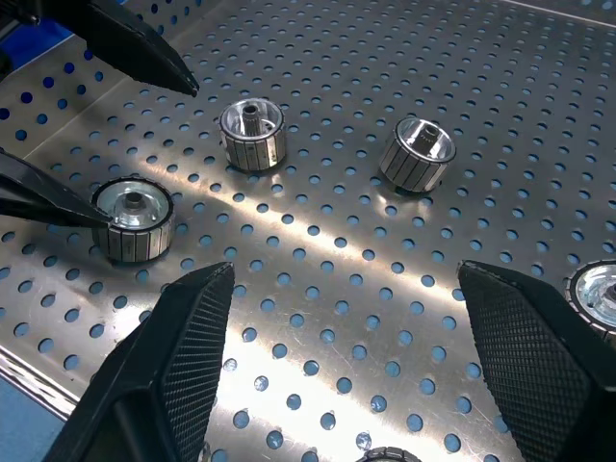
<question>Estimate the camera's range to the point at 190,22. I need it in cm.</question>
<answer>29.9 cm</answer>
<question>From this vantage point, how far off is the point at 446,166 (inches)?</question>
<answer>7.9 in</answer>
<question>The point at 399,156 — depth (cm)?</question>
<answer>20.1 cm</answer>
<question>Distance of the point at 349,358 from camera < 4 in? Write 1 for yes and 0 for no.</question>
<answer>0</answer>
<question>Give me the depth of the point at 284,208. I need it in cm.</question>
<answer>21.0 cm</answer>
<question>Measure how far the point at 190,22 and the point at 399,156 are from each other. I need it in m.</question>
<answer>0.211 m</answer>
